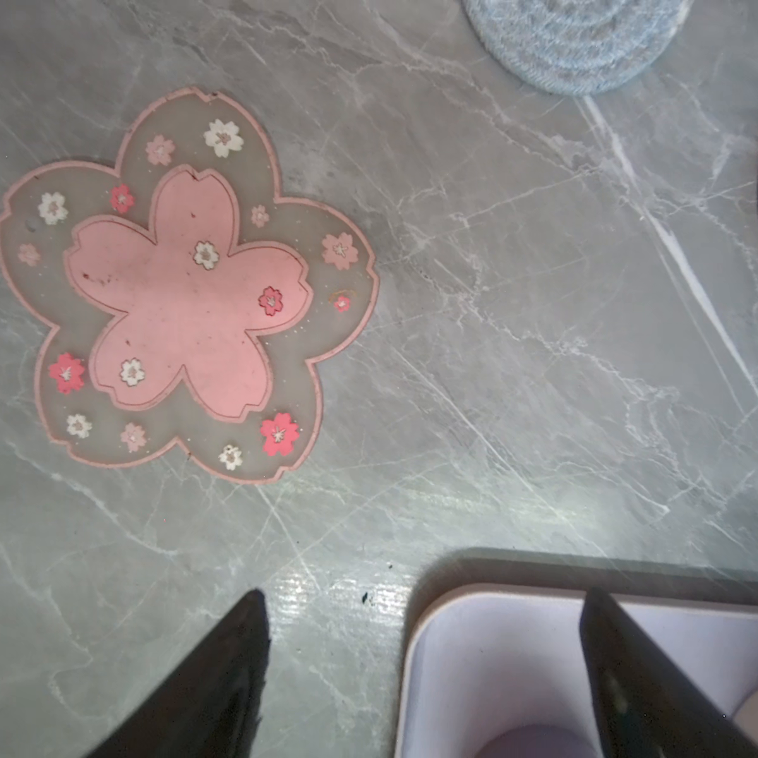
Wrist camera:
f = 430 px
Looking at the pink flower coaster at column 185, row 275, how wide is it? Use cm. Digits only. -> 15.0
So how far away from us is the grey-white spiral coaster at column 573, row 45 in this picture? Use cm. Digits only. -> 18.3
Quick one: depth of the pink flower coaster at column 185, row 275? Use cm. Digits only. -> 18.0
